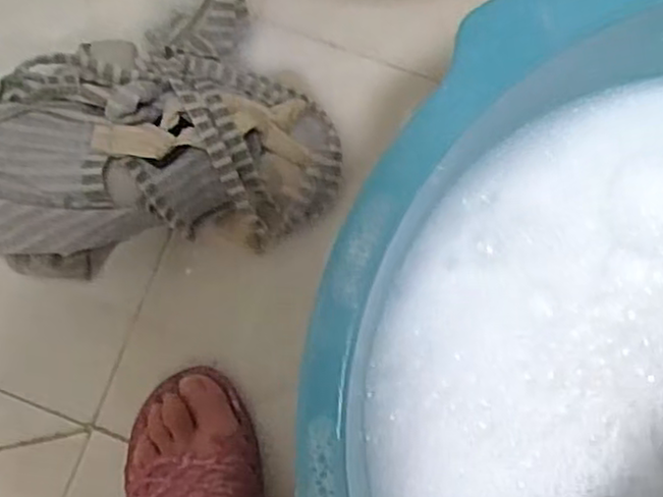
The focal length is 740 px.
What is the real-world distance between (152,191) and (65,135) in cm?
5.7

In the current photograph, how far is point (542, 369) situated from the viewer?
0.366m

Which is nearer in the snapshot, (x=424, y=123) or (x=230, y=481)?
(x=424, y=123)

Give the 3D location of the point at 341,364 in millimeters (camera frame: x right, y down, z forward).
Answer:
(4, 45, 290)

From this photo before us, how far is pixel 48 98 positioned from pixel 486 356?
0.931 ft

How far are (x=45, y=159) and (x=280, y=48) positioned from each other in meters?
0.172

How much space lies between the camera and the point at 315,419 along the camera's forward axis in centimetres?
28.6

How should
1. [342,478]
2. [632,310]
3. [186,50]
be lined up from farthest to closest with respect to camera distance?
[186,50], [632,310], [342,478]

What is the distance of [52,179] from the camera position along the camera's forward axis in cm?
42.2

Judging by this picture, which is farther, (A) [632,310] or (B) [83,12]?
(B) [83,12]

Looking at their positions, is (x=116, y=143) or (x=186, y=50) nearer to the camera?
(x=116, y=143)

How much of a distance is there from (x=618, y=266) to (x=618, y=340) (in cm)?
3.7

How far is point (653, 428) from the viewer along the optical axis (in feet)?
1.189

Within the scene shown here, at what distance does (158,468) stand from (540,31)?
1.064 feet

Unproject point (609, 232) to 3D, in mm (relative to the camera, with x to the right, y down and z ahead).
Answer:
(137, -8, 371)

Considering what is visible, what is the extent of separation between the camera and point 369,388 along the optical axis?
0.351 meters

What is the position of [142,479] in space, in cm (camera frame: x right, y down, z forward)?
(-11.7, 14.2, 45.0)

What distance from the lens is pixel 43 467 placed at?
475 millimetres

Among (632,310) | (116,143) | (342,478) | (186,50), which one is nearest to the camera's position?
(342,478)

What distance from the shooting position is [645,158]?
0.376m

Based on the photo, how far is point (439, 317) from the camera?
1.205ft

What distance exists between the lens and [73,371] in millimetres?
487

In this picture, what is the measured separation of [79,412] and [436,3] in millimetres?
366
